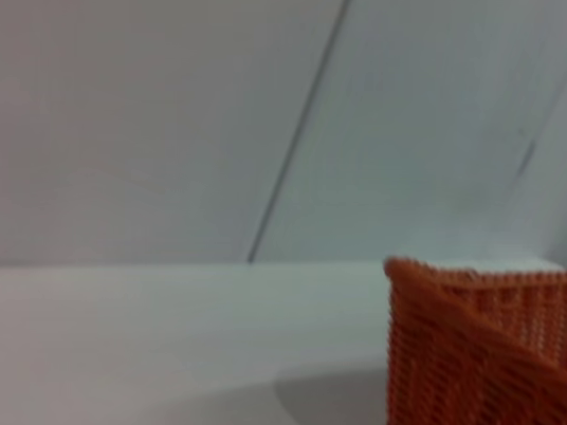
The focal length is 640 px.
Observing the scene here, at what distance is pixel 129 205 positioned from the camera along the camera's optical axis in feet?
1.560

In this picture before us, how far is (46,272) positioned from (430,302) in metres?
0.273

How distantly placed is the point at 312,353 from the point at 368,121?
21.9cm

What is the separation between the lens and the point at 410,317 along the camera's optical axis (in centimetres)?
33.6

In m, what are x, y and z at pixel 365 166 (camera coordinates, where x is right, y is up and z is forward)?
(0.078, 0.044, 0.610)

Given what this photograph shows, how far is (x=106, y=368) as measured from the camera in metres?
0.383

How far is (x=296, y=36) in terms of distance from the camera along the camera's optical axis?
18.98 inches

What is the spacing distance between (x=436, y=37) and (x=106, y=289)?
0.352 m

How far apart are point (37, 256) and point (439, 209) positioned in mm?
441

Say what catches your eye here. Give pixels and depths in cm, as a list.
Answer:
- orange basket (512, 369): 28.8 cm
- tabletop (122, 356): 39.8 cm

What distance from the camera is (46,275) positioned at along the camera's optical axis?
45.2 cm

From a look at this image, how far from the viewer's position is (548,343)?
486 mm

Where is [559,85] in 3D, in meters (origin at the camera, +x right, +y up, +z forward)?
(0.313, 0.145, 0.735)

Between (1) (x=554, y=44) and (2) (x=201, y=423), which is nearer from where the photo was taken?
(2) (x=201, y=423)

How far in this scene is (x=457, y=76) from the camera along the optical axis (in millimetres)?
619

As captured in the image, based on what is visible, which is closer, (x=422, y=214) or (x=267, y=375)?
(x=267, y=375)

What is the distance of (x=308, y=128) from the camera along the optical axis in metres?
0.542
